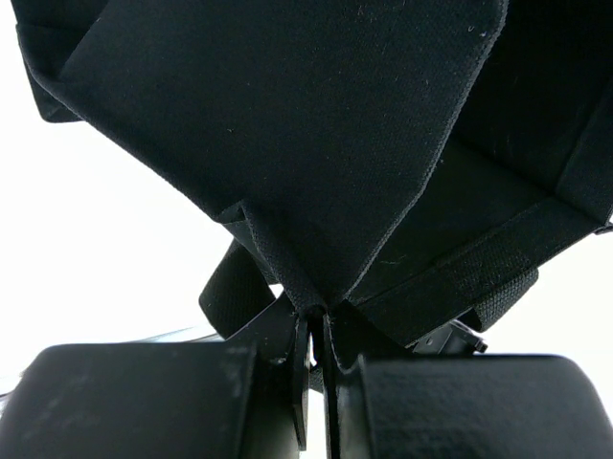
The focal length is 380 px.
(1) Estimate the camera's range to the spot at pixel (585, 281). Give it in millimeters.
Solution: 707 mm
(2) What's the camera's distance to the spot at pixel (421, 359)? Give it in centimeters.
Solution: 3.3 cm
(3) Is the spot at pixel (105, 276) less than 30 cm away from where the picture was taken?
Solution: No
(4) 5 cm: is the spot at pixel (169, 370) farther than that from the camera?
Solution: No
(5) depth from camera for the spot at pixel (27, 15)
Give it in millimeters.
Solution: 179 mm
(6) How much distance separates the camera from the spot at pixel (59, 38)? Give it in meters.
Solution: 0.183 m
